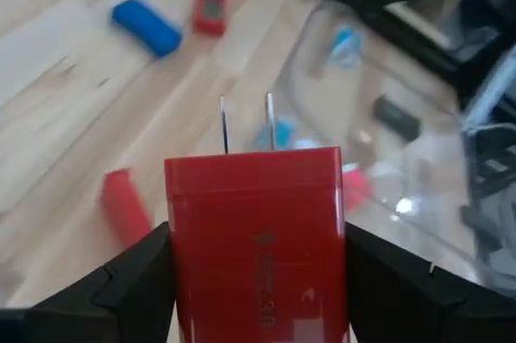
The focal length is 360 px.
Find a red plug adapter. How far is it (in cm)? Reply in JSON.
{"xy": [256, 253], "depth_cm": 8.8}
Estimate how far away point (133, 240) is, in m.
0.207
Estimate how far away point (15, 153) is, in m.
0.234
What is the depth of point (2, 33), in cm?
28.0
